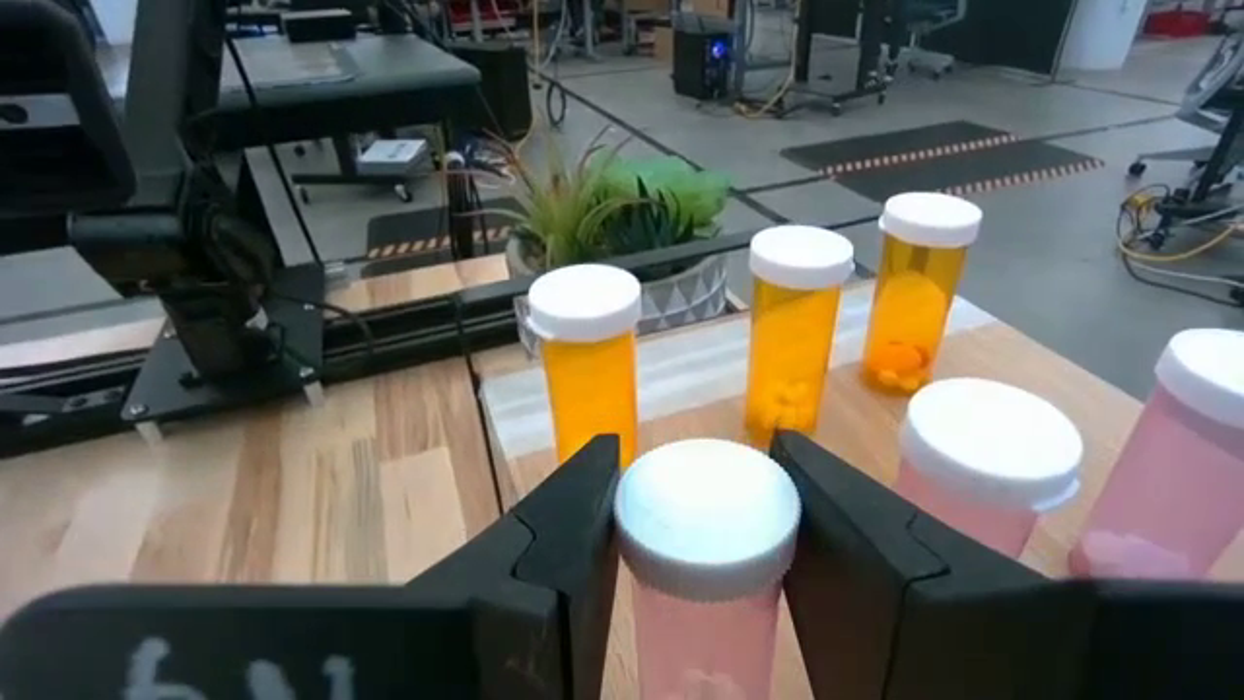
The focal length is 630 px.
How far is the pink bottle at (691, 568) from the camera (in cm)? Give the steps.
Real size ≈ 2.1 cm
Edges: (628, 568), (788, 568)
Size in the image = 788 - 628 = 160 px
Depth = focal length * real size / size in the image = 630 * 2.1 / 160 = 8.3 cm
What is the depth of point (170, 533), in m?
0.363
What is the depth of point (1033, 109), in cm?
427.7
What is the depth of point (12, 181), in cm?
20.0
